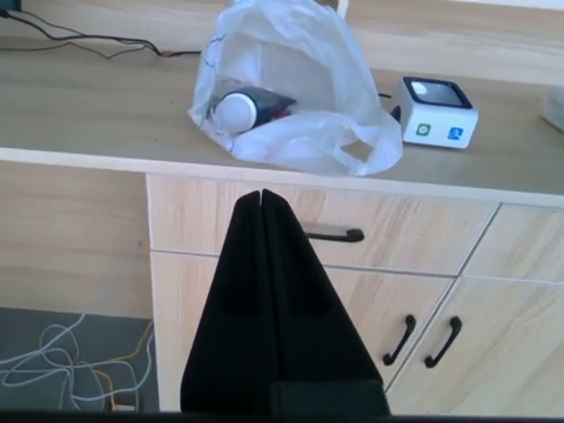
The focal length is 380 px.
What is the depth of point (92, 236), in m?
1.204
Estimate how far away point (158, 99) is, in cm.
60.6
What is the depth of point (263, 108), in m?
0.539
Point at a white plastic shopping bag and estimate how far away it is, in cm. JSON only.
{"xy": [282, 48], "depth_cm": 65.2}
